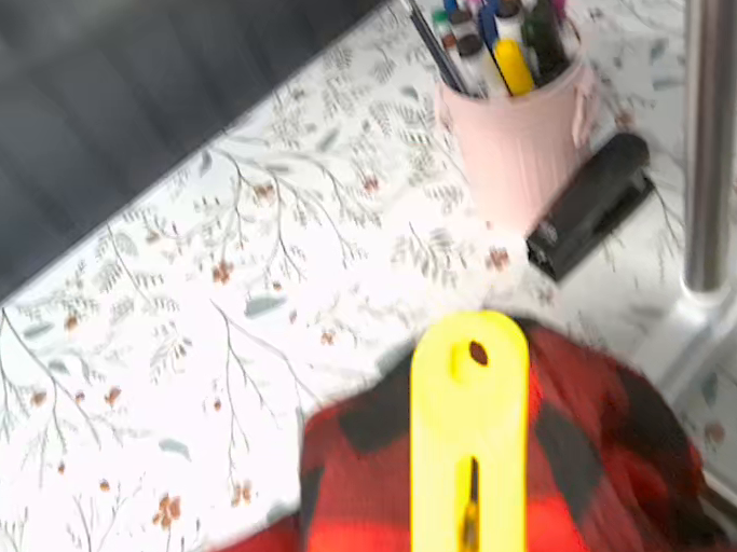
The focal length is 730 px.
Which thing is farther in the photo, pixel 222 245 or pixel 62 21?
pixel 222 245

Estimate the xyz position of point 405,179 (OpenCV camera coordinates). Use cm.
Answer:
(3.1, -7.3, 56.8)

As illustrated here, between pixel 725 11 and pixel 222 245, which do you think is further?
pixel 222 245

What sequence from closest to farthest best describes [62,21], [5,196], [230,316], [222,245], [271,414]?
[62,21]
[271,414]
[230,316]
[222,245]
[5,196]

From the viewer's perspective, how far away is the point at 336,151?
0.61 m

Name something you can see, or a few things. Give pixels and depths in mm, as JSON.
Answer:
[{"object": "glossy yellow clothespin", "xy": [441, 441], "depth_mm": 88}]

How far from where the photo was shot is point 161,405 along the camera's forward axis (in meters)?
0.52

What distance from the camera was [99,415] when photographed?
534 millimetres

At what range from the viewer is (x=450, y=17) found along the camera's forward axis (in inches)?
17.00

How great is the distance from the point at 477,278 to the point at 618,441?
0.864 feet

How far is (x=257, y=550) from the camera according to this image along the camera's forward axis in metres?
0.26

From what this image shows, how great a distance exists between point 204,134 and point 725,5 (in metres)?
0.56

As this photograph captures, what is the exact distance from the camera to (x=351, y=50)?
0.69 metres

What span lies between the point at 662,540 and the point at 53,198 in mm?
591

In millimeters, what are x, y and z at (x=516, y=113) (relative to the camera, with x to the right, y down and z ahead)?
(88, -90, 411)

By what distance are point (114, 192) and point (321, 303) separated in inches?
10.93

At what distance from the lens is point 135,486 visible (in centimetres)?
49.2

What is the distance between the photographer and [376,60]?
66.6 cm
